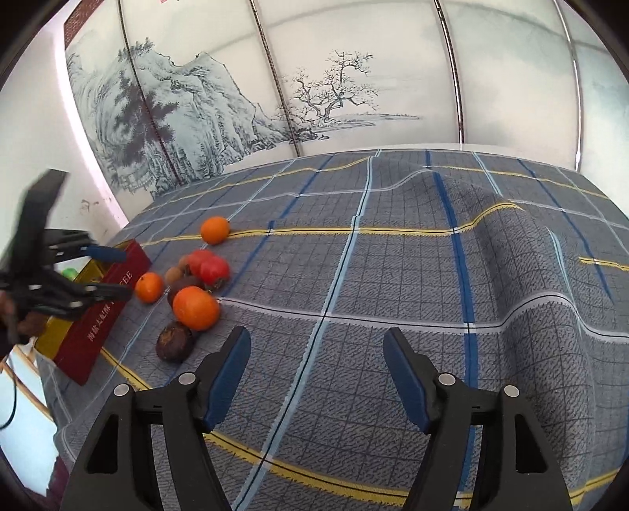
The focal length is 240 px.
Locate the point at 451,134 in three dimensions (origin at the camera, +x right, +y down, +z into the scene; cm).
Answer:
(37.5, -36.4, 51.9)

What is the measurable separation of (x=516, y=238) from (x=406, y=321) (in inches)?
4.15

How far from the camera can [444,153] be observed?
39.5 centimetres

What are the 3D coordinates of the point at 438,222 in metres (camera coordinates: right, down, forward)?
(0.126, -0.045, 0.224)

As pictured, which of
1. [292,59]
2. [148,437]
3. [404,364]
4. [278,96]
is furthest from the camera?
[278,96]

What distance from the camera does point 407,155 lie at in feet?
1.35

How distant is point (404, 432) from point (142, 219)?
793 millimetres

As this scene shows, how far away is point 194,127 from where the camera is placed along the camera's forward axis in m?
0.65

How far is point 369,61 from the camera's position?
1.481ft

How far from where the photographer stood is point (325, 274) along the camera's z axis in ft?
0.69

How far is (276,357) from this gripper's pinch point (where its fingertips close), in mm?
48

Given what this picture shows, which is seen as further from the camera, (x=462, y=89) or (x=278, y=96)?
(x=278, y=96)

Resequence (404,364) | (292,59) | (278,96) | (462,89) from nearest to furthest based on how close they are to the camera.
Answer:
(404,364) → (462,89) → (292,59) → (278,96)

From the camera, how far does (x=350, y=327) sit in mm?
161

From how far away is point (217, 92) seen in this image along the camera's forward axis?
0.57m

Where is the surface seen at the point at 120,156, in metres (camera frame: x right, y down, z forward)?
(-0.857, -0.482, 0.725)

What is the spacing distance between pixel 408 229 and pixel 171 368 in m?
0.25

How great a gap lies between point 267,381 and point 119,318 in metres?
0.24

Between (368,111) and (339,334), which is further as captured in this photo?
(368,111)

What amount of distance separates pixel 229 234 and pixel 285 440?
0.887 feet

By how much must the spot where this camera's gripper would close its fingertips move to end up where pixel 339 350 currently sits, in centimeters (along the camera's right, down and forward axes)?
(1.4, 1.9, 2.1)

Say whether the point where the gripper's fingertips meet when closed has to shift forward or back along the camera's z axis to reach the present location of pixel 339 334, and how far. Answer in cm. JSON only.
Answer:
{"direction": "forward", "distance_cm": 3.0}

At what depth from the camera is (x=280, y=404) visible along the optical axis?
0.13 m

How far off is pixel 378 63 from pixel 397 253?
576mm

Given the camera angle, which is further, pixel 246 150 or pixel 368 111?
pixel 246 150

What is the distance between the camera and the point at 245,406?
0.13 m

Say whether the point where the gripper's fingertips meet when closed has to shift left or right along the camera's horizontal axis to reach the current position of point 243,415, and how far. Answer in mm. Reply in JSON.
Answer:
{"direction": "left", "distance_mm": 46}
